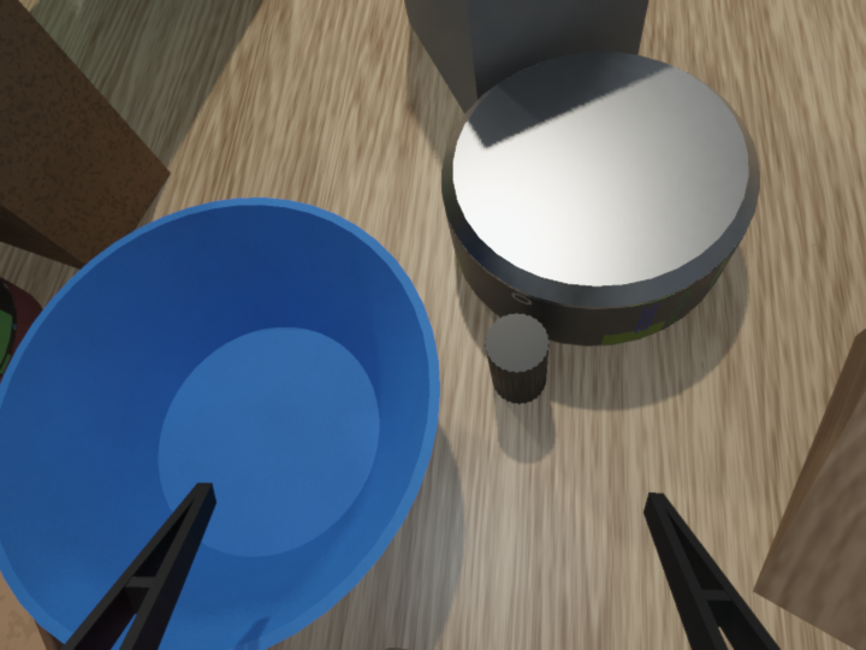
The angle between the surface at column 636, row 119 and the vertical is 90 degrees.
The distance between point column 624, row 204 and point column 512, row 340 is 0.046m.
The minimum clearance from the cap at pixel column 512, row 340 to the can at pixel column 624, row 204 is 0.004m.
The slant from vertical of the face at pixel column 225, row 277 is 29 degrees.
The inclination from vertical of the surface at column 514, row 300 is 0 degrees.
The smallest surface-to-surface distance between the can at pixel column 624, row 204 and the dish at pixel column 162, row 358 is 0.021m.
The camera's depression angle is 65 degrees.
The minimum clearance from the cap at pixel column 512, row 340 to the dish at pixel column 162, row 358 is 0.016m.
